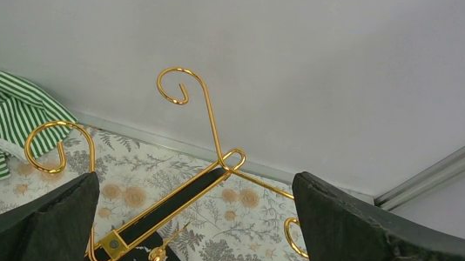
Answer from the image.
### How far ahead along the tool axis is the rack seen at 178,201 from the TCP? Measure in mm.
69 mm

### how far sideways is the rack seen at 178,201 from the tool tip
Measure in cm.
left by 1.7 cm

